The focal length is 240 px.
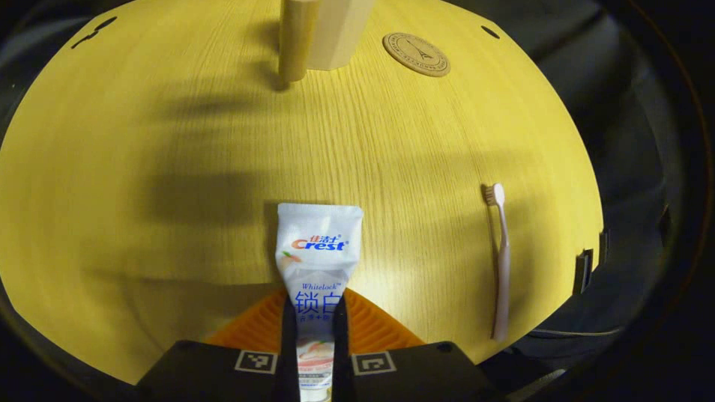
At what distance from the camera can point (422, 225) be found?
0.632 ft

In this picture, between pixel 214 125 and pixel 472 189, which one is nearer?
pixel 214 125

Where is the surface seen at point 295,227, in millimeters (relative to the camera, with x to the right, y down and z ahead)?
(-33, 17, 126)

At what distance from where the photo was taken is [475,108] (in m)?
0.255

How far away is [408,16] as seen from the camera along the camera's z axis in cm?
28.7

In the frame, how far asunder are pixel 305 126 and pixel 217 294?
6.30 inches

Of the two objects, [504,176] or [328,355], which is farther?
[504,176]

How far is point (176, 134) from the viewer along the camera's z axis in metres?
0.144

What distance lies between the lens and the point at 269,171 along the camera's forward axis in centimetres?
16.3

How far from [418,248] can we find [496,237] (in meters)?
0.103

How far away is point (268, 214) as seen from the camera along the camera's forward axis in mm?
157

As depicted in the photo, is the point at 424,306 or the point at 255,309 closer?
the point at 255,309

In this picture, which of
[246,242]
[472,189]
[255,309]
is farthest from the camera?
[472,189]

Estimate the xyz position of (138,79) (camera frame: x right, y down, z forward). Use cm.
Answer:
(-21.5, -14.0, 13.3)

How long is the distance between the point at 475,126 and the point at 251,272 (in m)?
0.278

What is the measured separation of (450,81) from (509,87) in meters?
0.177

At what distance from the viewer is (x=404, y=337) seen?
0.292 ft

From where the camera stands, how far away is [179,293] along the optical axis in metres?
0.124

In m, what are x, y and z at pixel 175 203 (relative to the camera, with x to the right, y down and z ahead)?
(-0.128, 0.004, 0.136)

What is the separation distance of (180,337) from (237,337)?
0.101 metres

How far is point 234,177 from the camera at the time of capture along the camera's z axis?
0.505ft

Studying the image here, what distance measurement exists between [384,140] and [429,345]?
0.173 m

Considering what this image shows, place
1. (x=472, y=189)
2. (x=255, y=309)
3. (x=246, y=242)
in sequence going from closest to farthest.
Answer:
(x=255, y=309) < (x=246, y=242) < (x=472, y=189)
